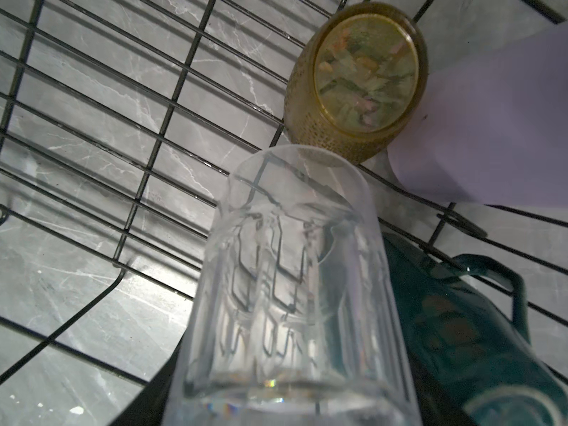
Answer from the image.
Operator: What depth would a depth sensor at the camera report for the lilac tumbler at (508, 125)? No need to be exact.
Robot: 9 cm.
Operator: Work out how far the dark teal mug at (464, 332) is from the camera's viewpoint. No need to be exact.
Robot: 9 cm.
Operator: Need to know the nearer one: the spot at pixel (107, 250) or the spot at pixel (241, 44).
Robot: The spot at pixel (241, 44).
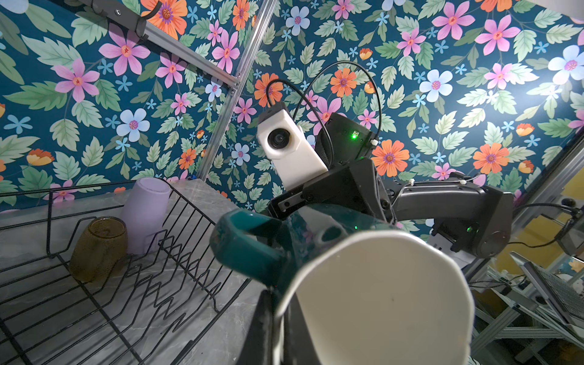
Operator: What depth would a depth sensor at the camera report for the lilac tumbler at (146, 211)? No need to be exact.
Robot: 39 cm.
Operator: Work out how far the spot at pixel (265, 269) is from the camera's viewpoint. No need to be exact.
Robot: 9 cm.
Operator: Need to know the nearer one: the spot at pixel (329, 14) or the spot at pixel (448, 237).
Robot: The spot at pixel (448, 237).
